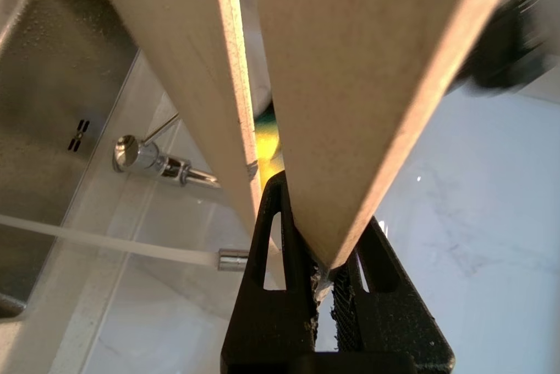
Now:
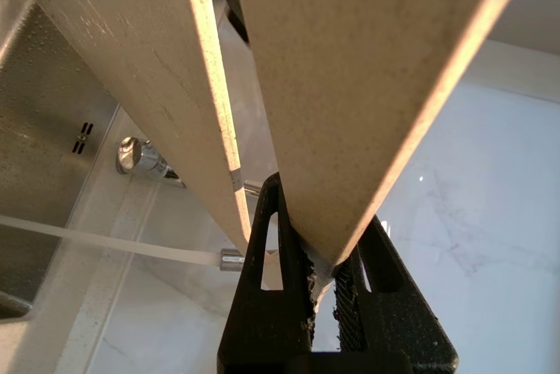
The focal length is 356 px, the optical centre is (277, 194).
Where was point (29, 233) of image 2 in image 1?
[24, 231]
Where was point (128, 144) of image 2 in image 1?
[125, 142]
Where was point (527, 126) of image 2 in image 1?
[527, 126]
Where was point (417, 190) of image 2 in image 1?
[416, 189]
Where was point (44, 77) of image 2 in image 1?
[40, 74]
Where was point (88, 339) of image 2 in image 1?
[83, 339]
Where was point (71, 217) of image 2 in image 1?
[66, 216]
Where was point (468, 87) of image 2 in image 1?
[467, 88]
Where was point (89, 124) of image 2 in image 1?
[85, 121]
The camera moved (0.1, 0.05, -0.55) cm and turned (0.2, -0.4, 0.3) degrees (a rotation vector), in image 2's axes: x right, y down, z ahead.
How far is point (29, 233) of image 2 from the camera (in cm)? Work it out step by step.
Match in image 1: (24, 231)
Lens distortion: small
Without the rotation = (24, 231) rotated by (-0.2, 0.4, -0.3) degrees = (28, 233)
Parallax in x = 28 - 29 = -1 px, too small to triangulate
Depth ≈ 49.0 cm
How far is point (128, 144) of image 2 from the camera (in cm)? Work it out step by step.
Match in image 1: (125, 142)
Lens distortion: small
Without the rotation = (125, 142) rotated by (-0.2, 0.4, -0.3) degrees = (128, 144)
Parallax in x = 128 - 128 = 0 px, too small to triangulate
Depth ≈ 50.1 cm
